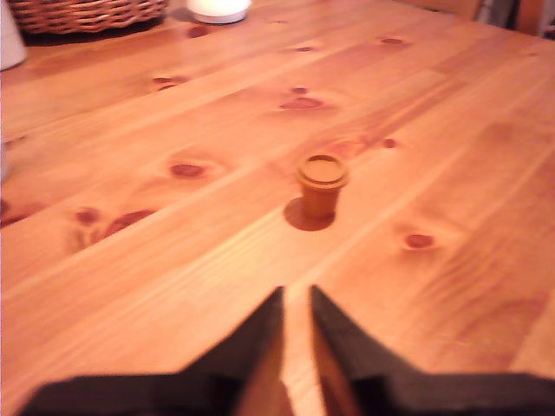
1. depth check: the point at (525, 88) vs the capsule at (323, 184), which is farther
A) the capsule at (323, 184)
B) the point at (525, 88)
B
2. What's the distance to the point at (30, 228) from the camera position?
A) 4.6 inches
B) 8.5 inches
B
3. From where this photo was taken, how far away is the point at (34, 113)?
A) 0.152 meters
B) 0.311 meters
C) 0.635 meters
B
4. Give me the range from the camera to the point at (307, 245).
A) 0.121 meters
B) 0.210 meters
B
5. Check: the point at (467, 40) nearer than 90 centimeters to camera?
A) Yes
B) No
A
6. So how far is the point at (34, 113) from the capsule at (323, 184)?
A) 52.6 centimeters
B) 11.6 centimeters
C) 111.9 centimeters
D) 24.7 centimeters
D
